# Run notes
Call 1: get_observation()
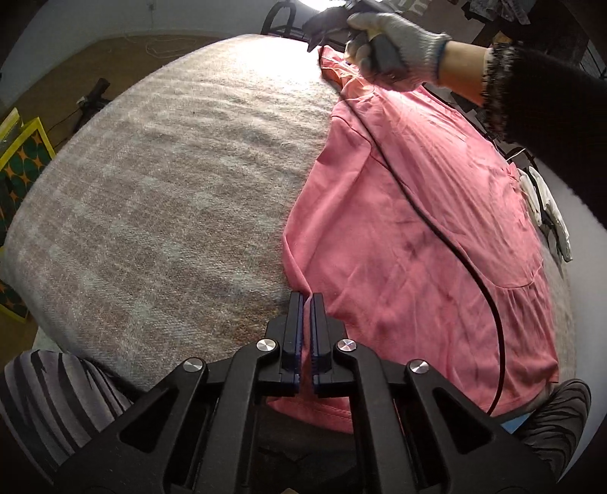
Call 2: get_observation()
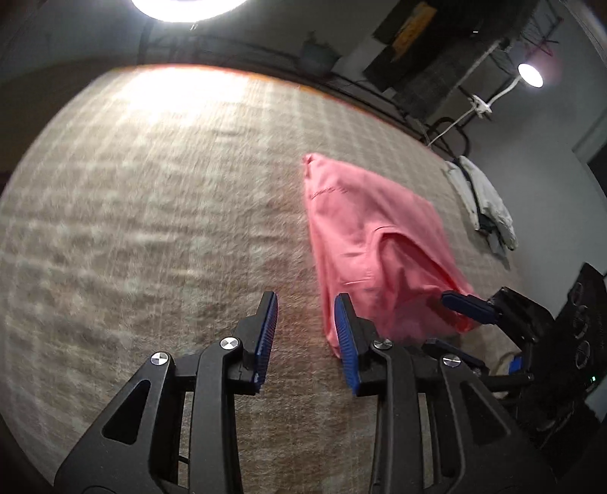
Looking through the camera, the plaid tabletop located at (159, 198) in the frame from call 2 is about 17.7cm away.
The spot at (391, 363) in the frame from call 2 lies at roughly 6.8cm from the camera.
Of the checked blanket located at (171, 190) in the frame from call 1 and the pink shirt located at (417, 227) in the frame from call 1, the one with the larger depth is the pink shirt.
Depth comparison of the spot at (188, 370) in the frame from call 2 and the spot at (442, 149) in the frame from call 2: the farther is the spot at (442, 149) in the frame from call 2.
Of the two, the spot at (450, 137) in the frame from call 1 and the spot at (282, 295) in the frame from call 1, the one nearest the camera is the spot at (282, 295) in the frame from call 1.
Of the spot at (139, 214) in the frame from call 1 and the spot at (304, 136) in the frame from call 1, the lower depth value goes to the spot at (139, 214) in the frame from call 1.
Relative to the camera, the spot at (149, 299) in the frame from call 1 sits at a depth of 10.9cm.
